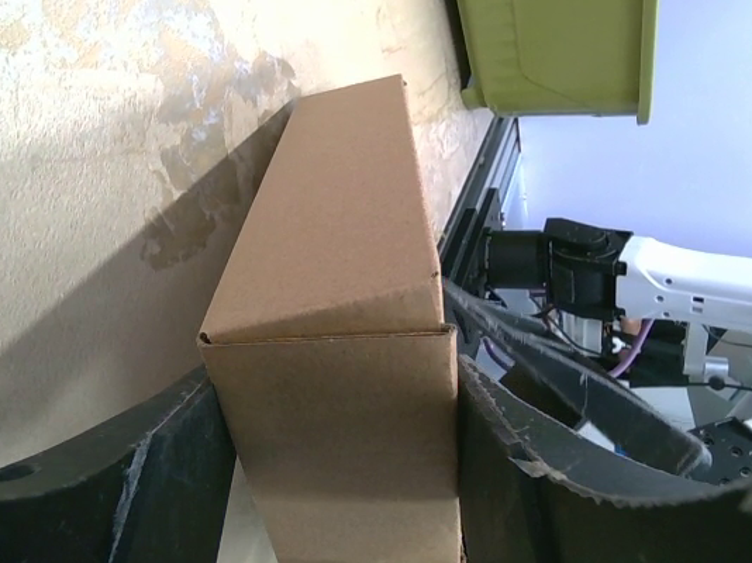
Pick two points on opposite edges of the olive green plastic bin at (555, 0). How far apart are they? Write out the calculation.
Actual size: about 15.2 cm
Edges: (464, 25), (655, 25)
Size in the image = 655 - 464 = 191 px
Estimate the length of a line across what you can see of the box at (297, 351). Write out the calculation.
Actual size: about 4.9 cm
Edges: (208, 369), (443, 323)
Size in the image = sqrt((443 - 208)^2 + (369 - 323)^2) = 239 px
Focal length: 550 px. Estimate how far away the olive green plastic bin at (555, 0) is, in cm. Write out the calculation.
Distance from the camera = focal length * actual size / size in the image = 550 * 15.2 / 191 = 43.8 cm
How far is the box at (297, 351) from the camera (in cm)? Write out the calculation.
Distance from the camera = focal length * actual size / size in the image = 550 * 4.9 / 239 = 11.3 cm
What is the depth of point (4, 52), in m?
0.14
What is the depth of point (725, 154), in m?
0.72
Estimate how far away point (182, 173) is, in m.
0.20
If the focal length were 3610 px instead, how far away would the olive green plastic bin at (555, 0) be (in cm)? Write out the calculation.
Distance from the camera = focal length * actual size / size in the image = 3610 * 15.2 / 191 = 287.3 cm
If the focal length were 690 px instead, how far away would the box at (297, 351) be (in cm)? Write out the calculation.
Distance from the camera = focal length * actual size / size in the image = 690 * 4.9 / 239 = 14.1 cm
